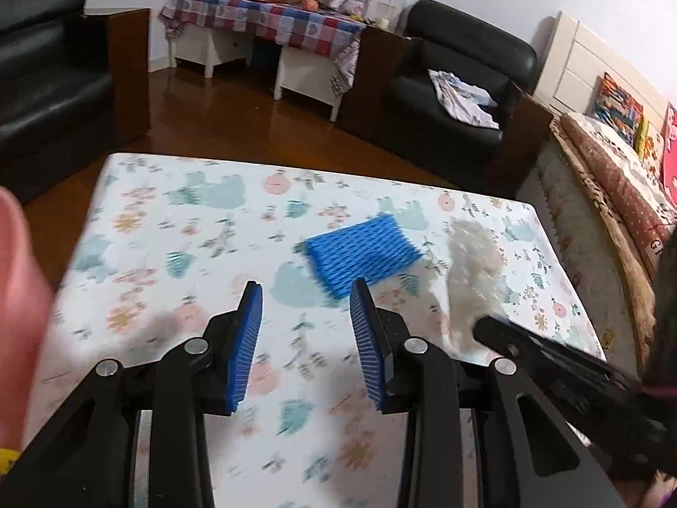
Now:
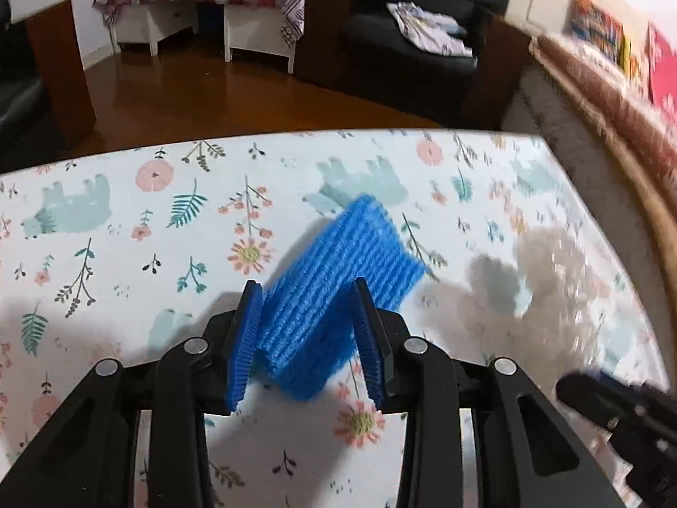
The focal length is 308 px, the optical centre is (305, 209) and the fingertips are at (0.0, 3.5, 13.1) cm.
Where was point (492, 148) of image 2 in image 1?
[490, 206]
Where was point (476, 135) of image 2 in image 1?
[481, 196]
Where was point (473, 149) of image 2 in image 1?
[476, 205]
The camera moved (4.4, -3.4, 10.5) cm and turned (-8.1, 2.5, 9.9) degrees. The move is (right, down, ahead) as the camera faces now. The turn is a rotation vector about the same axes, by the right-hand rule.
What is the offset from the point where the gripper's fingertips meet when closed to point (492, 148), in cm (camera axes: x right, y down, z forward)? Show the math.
In image 1: (490, 206)
Lens distortion: too large to triangulate
Depth by eye ≈ 21.4 cm
Right of the camera ≈ 15.3 cm
Down from the camera ≈ -4.9 cm
From the fingertips = (right, down, depth) − fingertips = (15.3, -4.9, 21.4) − (0.0, 3.5, 13.1) = (15.3, -8.4, 8.3) cm
Between the fingers? no
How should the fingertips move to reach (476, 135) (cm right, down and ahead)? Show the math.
In image 1: (481, 196)
Lens distortion: too large to triangulate
Depth by eye ≈ 21.8 cm
Right of the camera ≈ 14.0 cm
Down from the camera ≈ -6.0 cm
From the fingertips = (right, down, depth) − fingertips = (14.0, -6.0, 21.8) − (0.0, 3.5, 13.1) = (14.0, -9.5, 8.7) cm
Between the fingers? no
